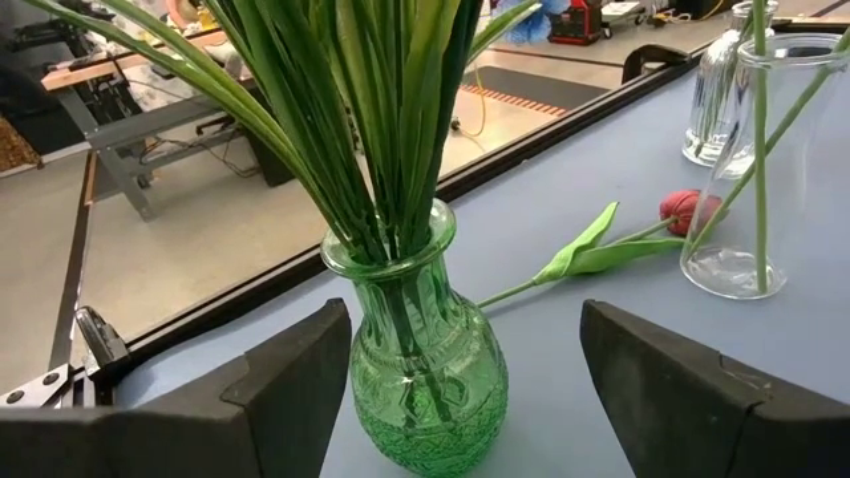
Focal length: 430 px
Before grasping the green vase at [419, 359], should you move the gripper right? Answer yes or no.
No.

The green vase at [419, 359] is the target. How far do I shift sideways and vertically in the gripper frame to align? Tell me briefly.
Go 1.4 cm left and 4.2 cm down.

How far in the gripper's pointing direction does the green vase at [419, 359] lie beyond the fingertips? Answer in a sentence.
Along the gripper's pointing direction, the green vase at [419, 359] lies ahead of the fingertips by 4.2 cm.

